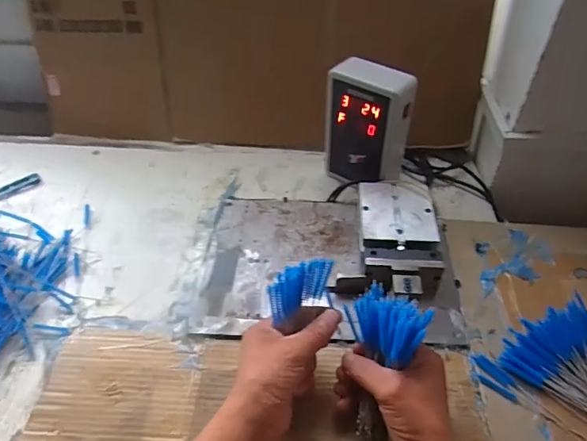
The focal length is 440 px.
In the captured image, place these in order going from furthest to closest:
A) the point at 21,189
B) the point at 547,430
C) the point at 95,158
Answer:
the point at 95,158 > the point at 21,189 > the point at 547,430

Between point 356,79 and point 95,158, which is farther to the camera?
point 95,158

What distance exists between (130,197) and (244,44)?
0.378 m

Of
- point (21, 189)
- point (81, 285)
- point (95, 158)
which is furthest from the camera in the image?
point (95, 158)

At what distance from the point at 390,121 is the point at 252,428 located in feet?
1.343

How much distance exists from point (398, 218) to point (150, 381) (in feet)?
1.155

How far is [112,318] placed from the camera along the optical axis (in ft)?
1.758

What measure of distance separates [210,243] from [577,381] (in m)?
0.459

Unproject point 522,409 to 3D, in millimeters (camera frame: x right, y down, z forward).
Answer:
(231, 191, 438)

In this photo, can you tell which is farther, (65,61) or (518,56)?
(65,61)

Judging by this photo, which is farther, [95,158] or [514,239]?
[95,158]

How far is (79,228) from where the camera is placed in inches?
25.53

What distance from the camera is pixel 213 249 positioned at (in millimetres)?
601

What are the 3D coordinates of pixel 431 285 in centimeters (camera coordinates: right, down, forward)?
(17.0, 8.0, 53.9)

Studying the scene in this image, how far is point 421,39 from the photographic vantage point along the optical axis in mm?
733

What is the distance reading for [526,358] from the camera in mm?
467

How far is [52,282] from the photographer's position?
565 mm

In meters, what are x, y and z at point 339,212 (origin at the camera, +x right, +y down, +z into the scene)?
(0.068, -0.012, 0.649)

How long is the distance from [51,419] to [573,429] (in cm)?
51.8

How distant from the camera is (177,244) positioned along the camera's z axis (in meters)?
0.621

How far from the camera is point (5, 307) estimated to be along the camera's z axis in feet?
1.712

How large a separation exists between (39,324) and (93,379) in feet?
0.341

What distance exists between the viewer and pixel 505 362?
471 millimetres
